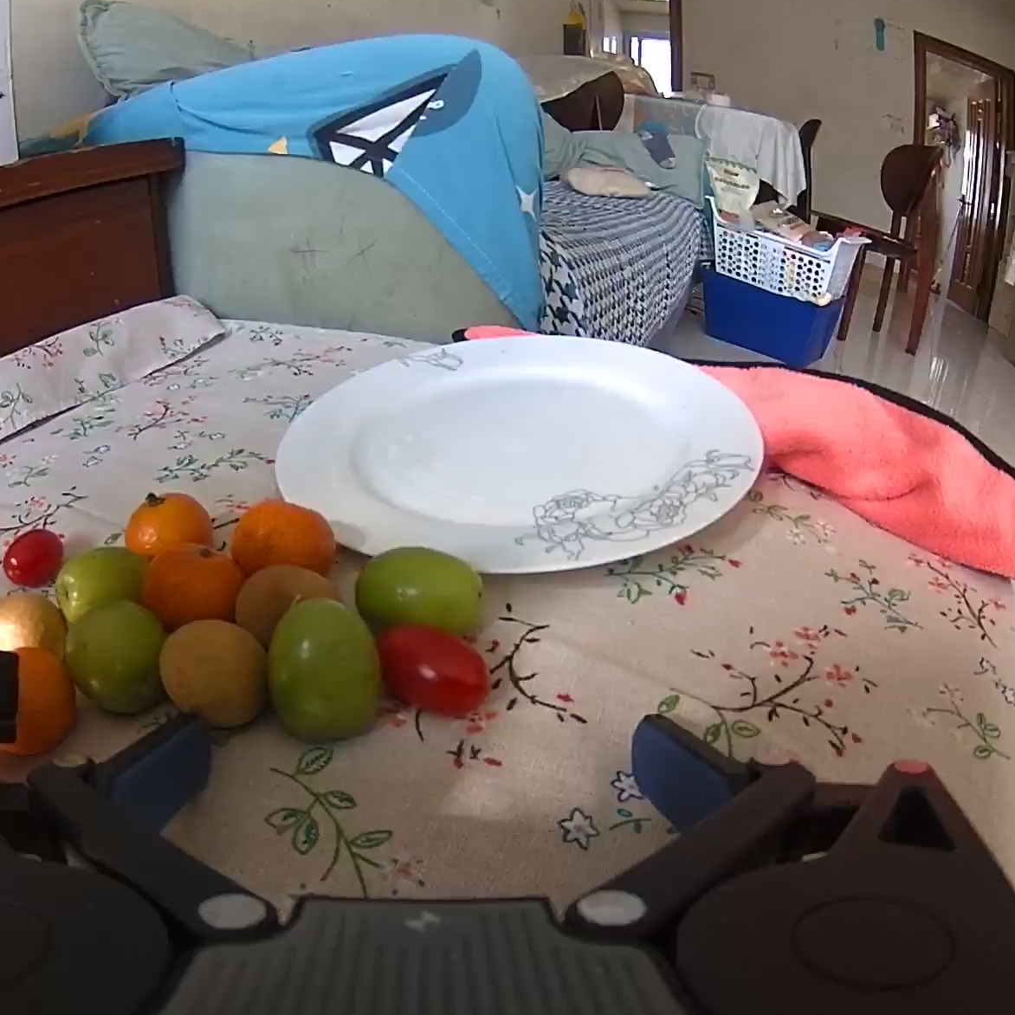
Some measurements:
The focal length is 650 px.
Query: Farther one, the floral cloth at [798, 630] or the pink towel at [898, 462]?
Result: The more distant is the pink towel.
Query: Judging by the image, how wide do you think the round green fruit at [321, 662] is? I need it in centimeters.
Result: It's about 2.6 cm across.
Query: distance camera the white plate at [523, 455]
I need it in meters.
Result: 0.268 m or so.
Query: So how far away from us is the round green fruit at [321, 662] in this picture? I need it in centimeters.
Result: The round green fruit at [321, 662] sits about 14.5 cm away.
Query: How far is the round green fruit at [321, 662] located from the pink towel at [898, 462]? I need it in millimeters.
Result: Around 266 mm, point to point.
